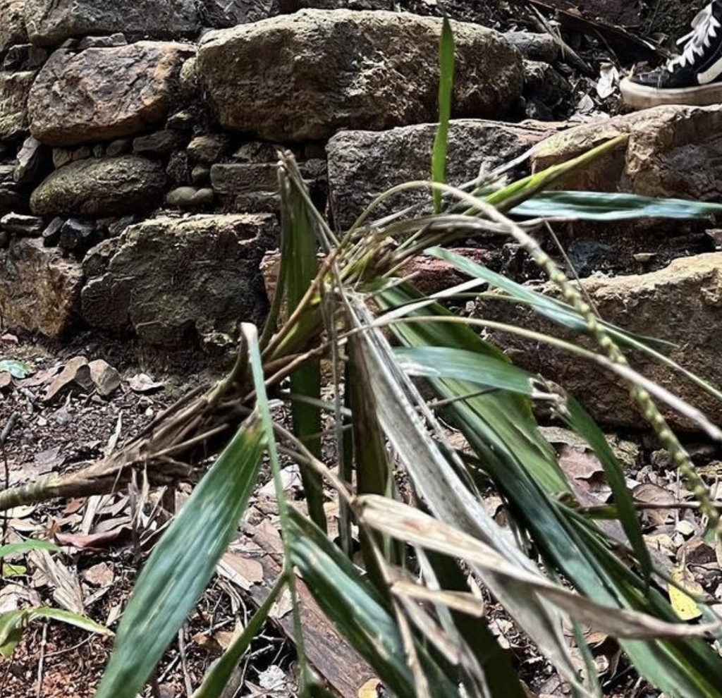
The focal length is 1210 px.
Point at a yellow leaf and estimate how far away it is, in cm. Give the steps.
Location: (682, 598)
Edge pixels: (679, 565), (689, 620)
Apparent size = sqrt((689 - 679)^2 + (620 - 565)^2) = 56 px
Actual size ≈ 6.7 cm
Distance from the camera = focal length * actual size / apparent size = 1210 * 6.7 / 56 = 144.8 cm
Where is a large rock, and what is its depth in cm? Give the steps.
Location: (351, 72)
Edge pixels: (201, 76), (521, 67)
Apparent size = sqrt((521 - 201)^2 + (76 - 67)^2) = 320 px
Actual size ≈ 58.1 cm
Distance from the camera = focal length * actual size / apparent size = 1210 * 58.1 / 320 = 219.7 cm
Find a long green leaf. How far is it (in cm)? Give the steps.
Location: (297, 295)
Edge pixels: (291, 182), (317, 523)
Apparent size = sqrt((317 - 291)^2 + (523 - 182)^2) = 342 px
Actual size ≈ 32.8 cm
Distance from the camera = focal length * actual size / apparent size = 1210 * 32.8 / 342 = 116.0 cm
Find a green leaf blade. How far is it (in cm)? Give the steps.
Location: (443, 111)
Edge pixels: (437, 212), (447, 19)
Apparent size = sqrt((447 - 437)^2 + (212 - 19)^2) = 193 px
Actual size ≈ 18.0 cm
Distance from the camera = focal length * actual size / apparent size = 1210 * 18.0 / 193 = 112.8 cm
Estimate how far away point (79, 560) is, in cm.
173.9
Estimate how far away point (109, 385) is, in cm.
230.2
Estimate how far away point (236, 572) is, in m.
1.625
